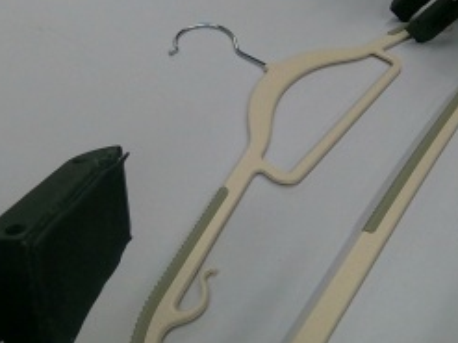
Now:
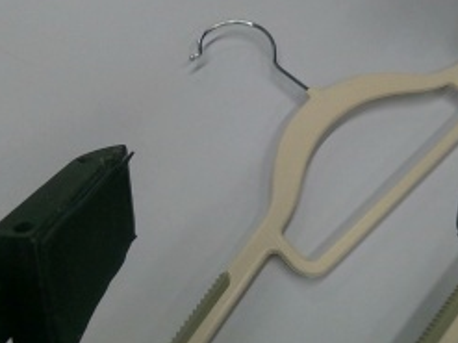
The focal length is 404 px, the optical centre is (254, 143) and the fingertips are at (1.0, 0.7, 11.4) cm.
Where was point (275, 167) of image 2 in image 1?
[249, 117]
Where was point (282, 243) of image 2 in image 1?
[263, 164]
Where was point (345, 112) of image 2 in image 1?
[296, 77]
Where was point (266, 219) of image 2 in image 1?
[248, 150]
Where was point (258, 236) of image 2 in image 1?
[244, 161]
